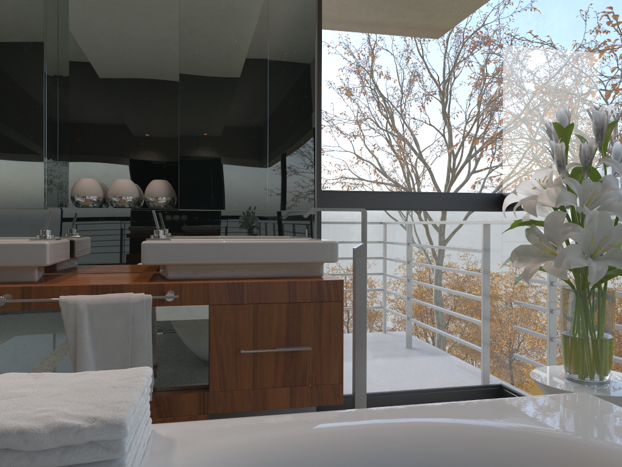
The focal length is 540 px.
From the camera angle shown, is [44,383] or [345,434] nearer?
[44,383]

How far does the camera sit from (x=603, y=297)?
147cm

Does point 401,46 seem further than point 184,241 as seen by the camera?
Yes

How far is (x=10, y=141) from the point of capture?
87.5 inches

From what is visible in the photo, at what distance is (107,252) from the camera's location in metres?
2.32

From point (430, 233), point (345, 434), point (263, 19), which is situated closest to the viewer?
point (345, 434)

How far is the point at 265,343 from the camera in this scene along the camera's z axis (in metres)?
2.01

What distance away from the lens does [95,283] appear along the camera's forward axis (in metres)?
1.91

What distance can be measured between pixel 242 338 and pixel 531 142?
14738 mm

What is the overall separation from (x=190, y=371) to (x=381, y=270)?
10.9 feet

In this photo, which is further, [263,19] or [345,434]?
[263,19]

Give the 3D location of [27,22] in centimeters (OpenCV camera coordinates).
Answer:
(-118, -85, 223)

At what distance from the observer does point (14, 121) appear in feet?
7.30

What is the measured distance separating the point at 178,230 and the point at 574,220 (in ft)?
5.22

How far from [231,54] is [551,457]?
202 centimetres

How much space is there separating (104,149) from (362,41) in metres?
3.36

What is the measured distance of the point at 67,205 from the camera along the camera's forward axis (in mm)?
2491

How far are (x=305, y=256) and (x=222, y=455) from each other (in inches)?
45.7

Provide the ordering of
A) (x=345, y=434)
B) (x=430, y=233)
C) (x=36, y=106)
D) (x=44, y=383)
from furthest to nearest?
(x=430, y=233) > (x=36, y=106) > (x=345, y=434) > (x=44, y=383)

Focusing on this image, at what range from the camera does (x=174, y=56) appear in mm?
2591

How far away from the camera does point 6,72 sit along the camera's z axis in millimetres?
2219

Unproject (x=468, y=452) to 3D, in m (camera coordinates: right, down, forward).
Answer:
(0.31, 0.44, 1.06)

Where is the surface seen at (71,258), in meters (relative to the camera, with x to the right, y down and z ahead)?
(-1.02, 0.13, 2.29)
